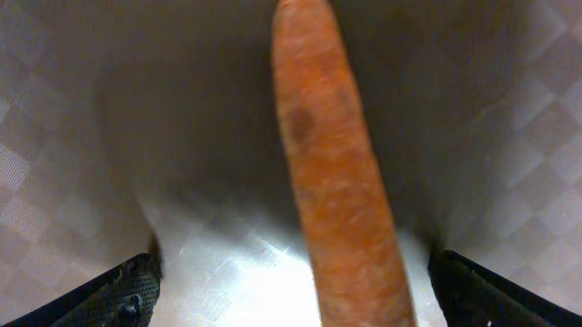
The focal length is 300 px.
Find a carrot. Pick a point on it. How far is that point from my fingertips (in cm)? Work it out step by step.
Where the fingertips would meet: at (290, 268), depth: about 9.5 cm
Carrot: at (336, 181), depth: about 6.6 cm
Forward = object depth - fingertip depth = 6.6 - 9.5 = -2.9 cm
Right of the fingertips: about 1.1 cm
Down from the fingertips: about -3.0 cm
Total distance = sqrt(forward^2 + right^2 + down^2) = sqrt((-2.9)^2 + 1.1^2 + (-3.0)^2) = 4.3 cm
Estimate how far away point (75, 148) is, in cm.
8.4
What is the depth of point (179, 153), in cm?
8.5
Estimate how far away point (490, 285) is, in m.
0.069
